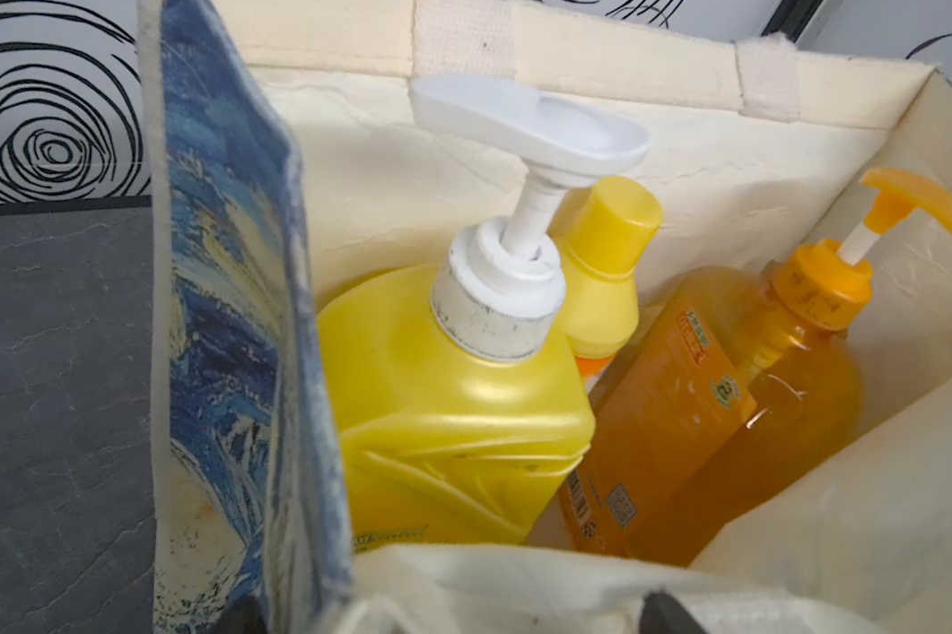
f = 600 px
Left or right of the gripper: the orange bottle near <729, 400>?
Right
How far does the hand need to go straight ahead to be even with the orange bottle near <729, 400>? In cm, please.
15.7 cm
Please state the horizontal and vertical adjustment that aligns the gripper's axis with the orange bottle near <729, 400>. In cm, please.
Right 12.6 cm and down 8.2 cm
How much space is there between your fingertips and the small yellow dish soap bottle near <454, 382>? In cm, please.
7.3 cm
